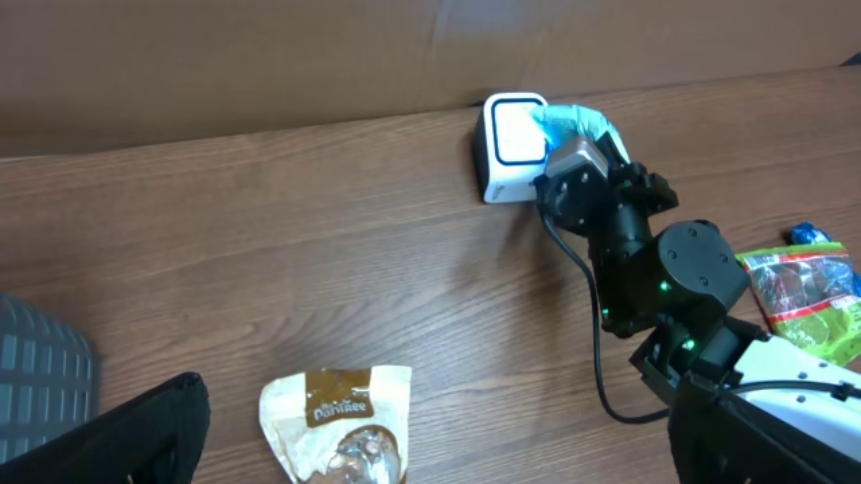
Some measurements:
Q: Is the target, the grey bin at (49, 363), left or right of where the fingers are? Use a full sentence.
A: In this image, the grey bin sits on the gripper's left.
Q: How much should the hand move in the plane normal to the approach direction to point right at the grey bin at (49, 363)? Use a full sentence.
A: Aligning the claw with the grey bin at (49, 363) in the gripper's frame takes 32.0 cm to the left and 17.6 cm down.
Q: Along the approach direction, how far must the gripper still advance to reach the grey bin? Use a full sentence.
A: The axial distance from the jaws to the grey bin is 20.7 cm.
